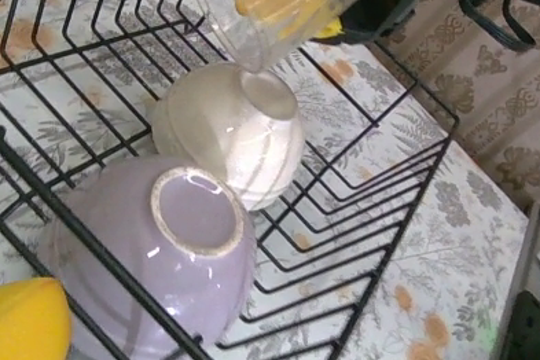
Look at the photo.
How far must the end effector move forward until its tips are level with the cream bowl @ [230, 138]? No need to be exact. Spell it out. Twenty-three centimetres.
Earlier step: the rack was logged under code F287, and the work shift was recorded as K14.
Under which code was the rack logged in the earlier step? F287
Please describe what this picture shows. The picture shows upturned bowls resting in a black wire rack on a surface with a floral pattern, with yellow parts visible at the edges of the view.
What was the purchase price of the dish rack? The photo cannot show that.
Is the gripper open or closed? It cannot be determined with certainty.
